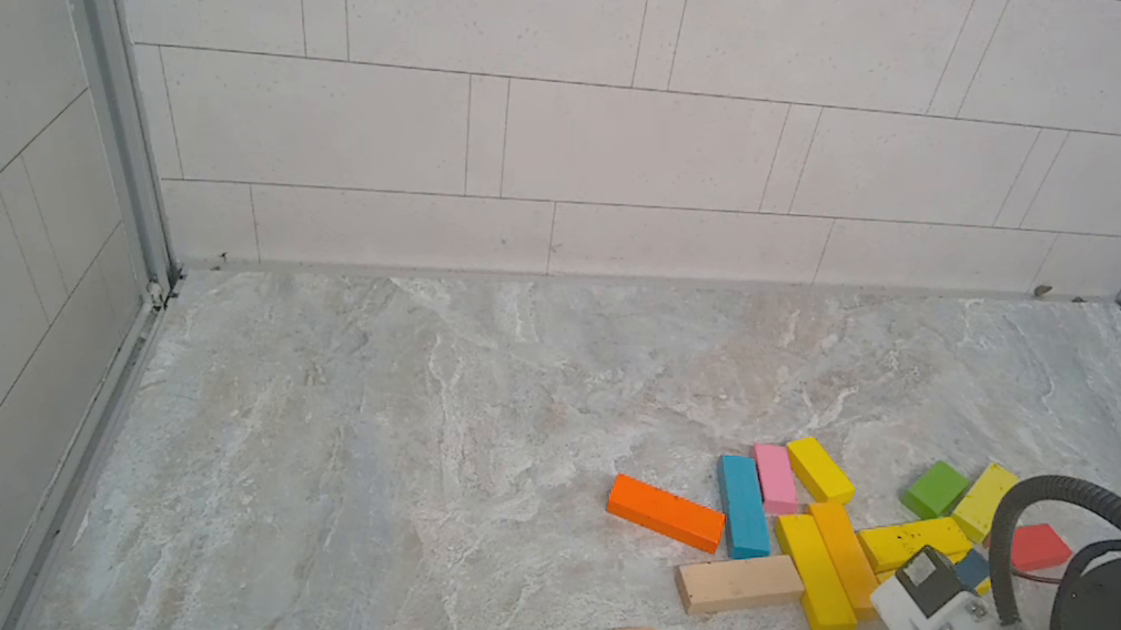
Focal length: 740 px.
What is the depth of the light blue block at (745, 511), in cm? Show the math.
Real size: about 8.3 cm
Edge pixels: (739, 456), (751, 558)
Size in pixels = sqrt((751 - 739)^2 + (558 - 456)^2) = 103 px
Distance from the camera = focal length * real size / size in pixels = 740 * 8.3 / 103 = 59.6 cm
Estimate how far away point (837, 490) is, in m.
0.594
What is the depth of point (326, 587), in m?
0.475
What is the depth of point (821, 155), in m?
0.785
